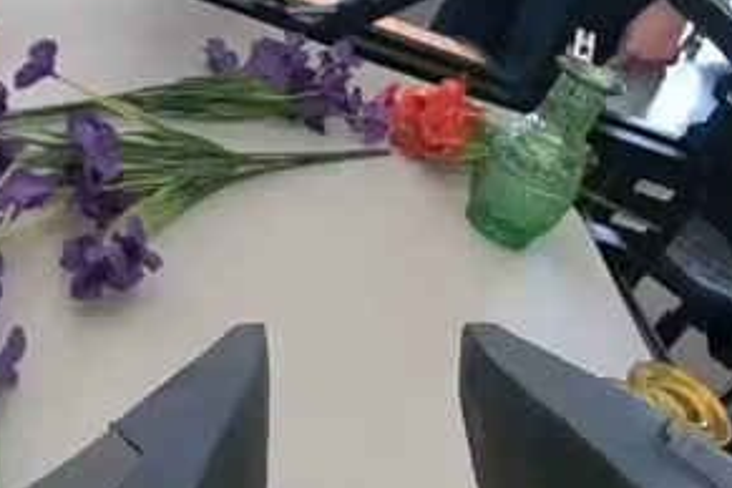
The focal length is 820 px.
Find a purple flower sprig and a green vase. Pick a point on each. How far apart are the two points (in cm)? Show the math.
Purple flower sprig: pixel (293, 86), depth ≈ 63.5 cm
Green vase: pixel (532, 172), depth ≈ 57.2 cm
Difference across the image ≈ 18.2 cm
Depth difference = 63.5 − 57.2 = 6.3 cm
Distance = √(difference across the image² + depth difference²) = √(18.2² + 6.3²) = 19.3 cm
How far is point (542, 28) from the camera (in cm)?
83.8
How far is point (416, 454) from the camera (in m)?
0.401
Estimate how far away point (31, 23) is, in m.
0.579
